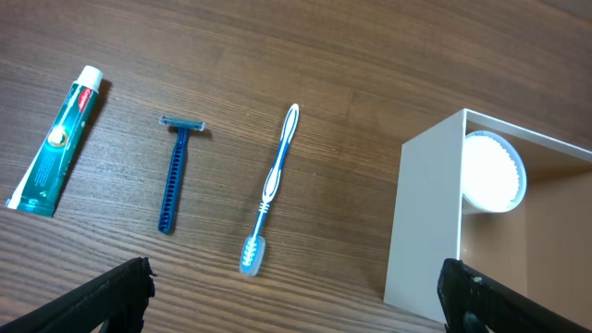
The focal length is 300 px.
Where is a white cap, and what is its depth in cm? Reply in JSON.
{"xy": [91, 75], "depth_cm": 28.6}
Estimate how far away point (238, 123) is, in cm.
32.7
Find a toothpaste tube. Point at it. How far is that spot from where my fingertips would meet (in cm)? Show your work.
Where the fingertips would meet: pixel (293, 273), depth ≈ 9.5 cm
Toothpaste tube: pixel (35, 194), depth ≈ 26.0 cm
Forward = object depth - fingertip depth = 26.0 - 9.5 = 16.5 cm
Right of the fingertips ≈ -22.7 cm
Down from the fingertips ≈ -1.0 cm
Straight-line distance = √(forward² + right² + down²) = √(16.5² + (-22.7)² + (-1.0)²) = 28.1 cm
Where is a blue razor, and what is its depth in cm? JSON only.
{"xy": [186, 125], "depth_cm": 29.8}
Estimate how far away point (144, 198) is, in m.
0.287
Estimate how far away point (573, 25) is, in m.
0.503
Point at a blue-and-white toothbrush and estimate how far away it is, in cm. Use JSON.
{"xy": [253, 249], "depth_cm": 27.6}
